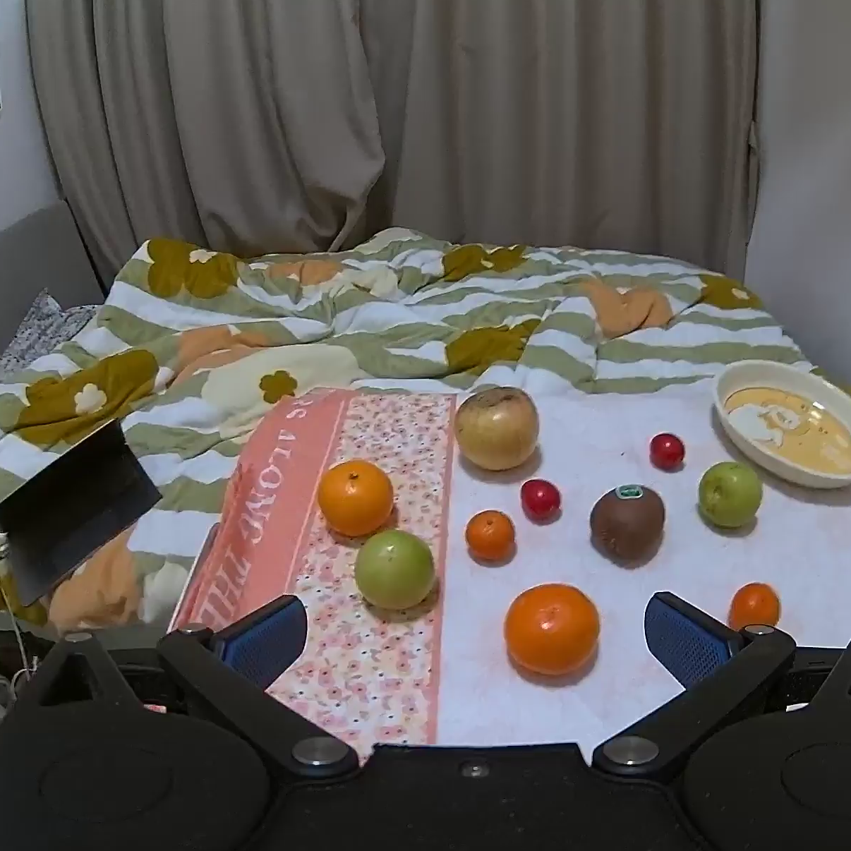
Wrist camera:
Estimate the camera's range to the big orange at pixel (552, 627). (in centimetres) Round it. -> 30
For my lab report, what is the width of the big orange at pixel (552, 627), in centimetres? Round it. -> 6
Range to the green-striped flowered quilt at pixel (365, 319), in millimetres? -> 1027
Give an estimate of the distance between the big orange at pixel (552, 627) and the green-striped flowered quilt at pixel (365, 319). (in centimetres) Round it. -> 88
